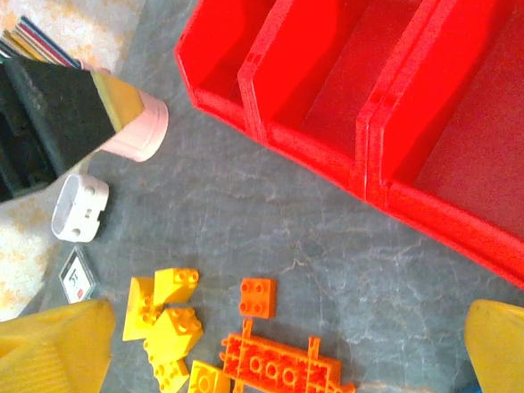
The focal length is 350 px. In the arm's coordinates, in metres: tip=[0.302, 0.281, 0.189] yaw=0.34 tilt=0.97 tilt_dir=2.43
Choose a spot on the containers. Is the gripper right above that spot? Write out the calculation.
Containers: pixel (375, 157)
Going straight down, the gripper lands at: (445, 311)
Gap right in the picture ~ -0.012 m
Gap up in the picture ~ 0.088 m
Picture right, in the arm's axes = (cos(yaw), sin(yaw)) = (cos(0.34), sin(0.34)) = (0.943, 0.333)
Picture up, in the arm's axes = (-sin(yaw), cos(yaw)) = (-0.333, 0.943)
Move = gap right * picture right + gap up * picture up = -0.012 * (0.943, 0.333) + 0.088 * (-0.333, 0.943) = (-0.041, 0.079) m
Target = tip + move = (0.302, 0.281) + (-0.041, 0.079) = (0.261, 0.360) m
Distance to move = sqrt((-0.041)**2 + 0.079**2) = 0.089 m
Lined up (within 0.02 m)? 0.089 >= 0.02, so no
